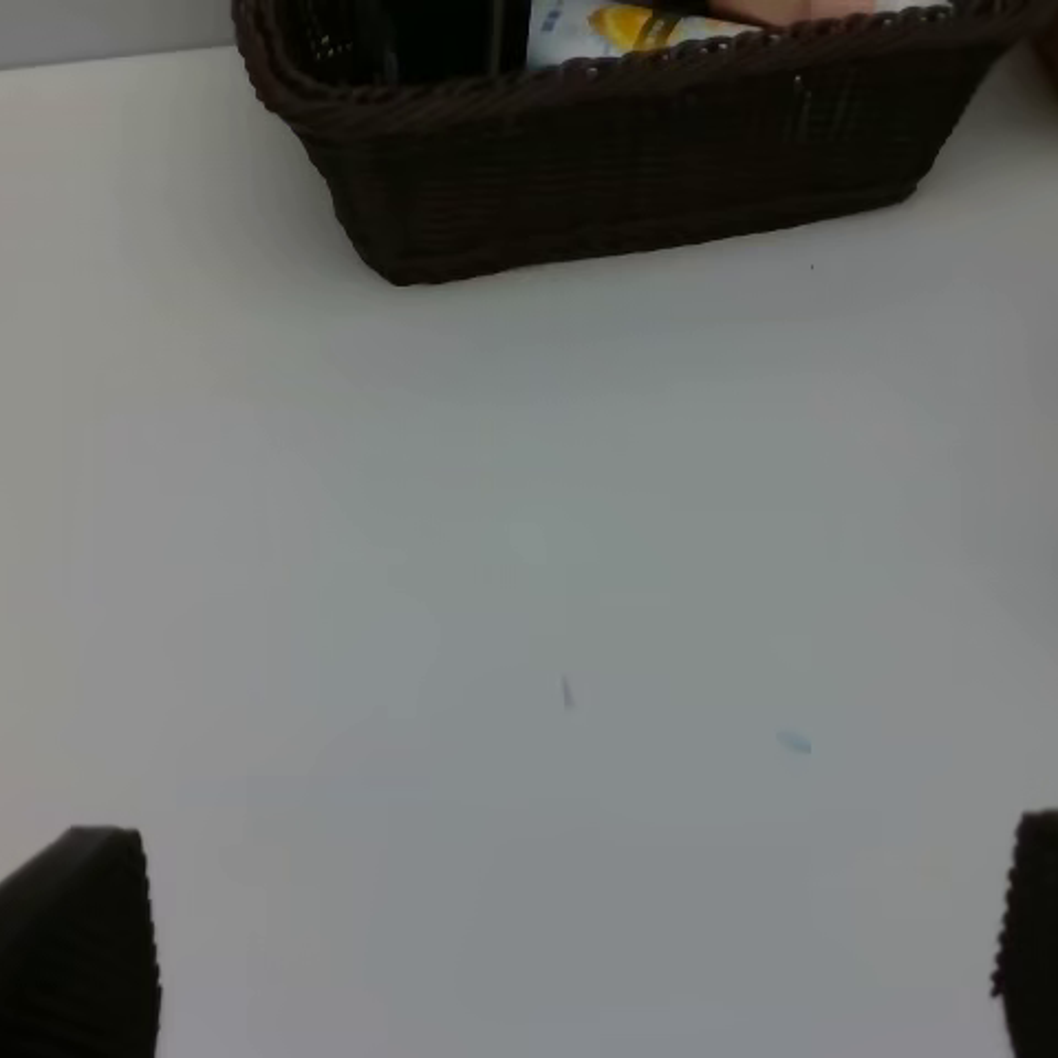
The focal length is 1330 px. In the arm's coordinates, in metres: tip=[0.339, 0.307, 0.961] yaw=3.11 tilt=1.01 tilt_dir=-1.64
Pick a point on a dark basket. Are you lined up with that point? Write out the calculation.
Dark basket: pixel (640, 155)
Spot straight below the gripper: below the image
Offset right in the image: about 0.050 m
Offset up in the image: about 0.356 m
Image right, in the arm's axes = (cos(yaw), sin(yaw)) = (cos(3.11), sin(3.11)) = (-1.000, 0.032)
Image up, in the arm's axes = (-sin(yaw), cos(yaw)) = (-0.032, -1.000)
Move = offset right * image right + offset up * image up = 0.050 * (-1.000, 0.032) + 0.356 * (-0.032, -1.000) = (-0.061, -0.354) m
Goal = tip + move = (0.339, 0.307) + (-0.061, -0.354) = (0.278, -0.047) m
Distance to move = sqrt((-0.061)^2 + (-0.354)^2) = 0.359 m
Lined up (within 0.02 m)? 0.359 >= 0.02, so no
